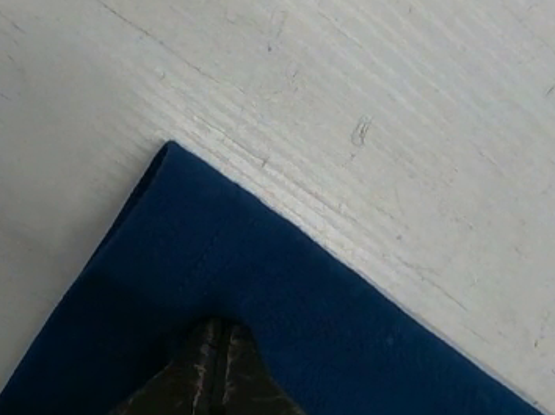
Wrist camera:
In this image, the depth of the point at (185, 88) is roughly 5.6 inches.
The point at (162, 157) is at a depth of 5.6 inches.
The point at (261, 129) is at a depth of 5.9 inches.
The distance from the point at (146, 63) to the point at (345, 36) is 1.9 inches.
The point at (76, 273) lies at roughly 5.4 inches from the camera.
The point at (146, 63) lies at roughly 5.5 inches from the camera.
